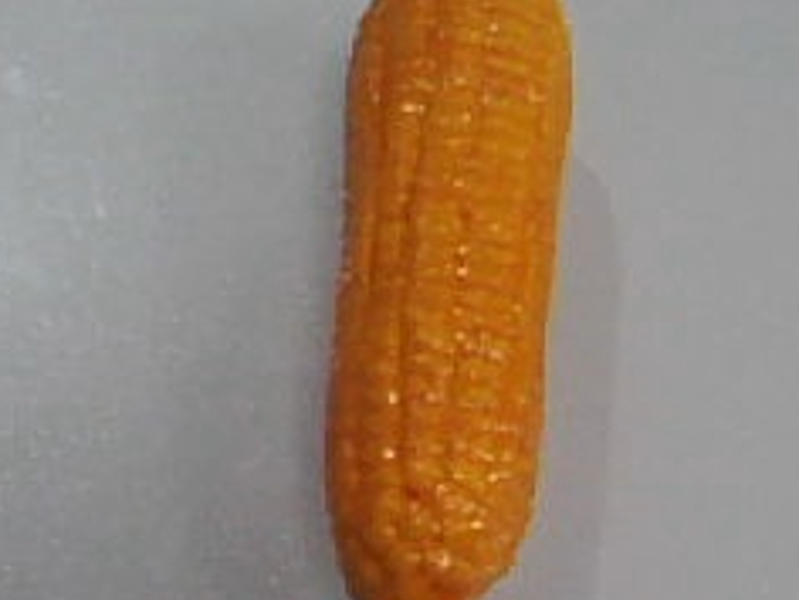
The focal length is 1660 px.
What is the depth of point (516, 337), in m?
0.292
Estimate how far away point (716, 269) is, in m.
0.341
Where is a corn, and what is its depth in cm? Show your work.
Pixel: (462, 49)
Edge pixels: (341, 299), (547, 313)
Apparent size = sqrt((547 - 341)^2 + (313 - 299)^2) = 206 px
Actual size: about 3.7 cm
Distance from the camera = focal length * actual size / apparent size = 1660 * 3.7 / 206 = 29.8 cm
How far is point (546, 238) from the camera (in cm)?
30.5
